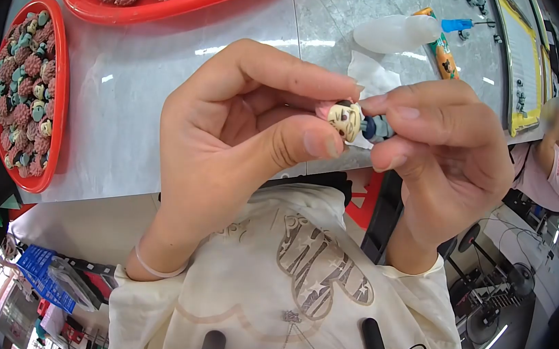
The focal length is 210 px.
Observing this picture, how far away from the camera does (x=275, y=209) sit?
251mm

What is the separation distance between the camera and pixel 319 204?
1.011ft

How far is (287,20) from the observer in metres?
0.108

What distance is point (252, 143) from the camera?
0.277 ft

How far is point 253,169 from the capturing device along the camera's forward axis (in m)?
0.080

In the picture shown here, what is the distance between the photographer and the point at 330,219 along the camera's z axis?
0.295 m

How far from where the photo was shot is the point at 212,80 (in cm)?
6.8

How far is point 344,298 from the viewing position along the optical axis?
16.4 cm
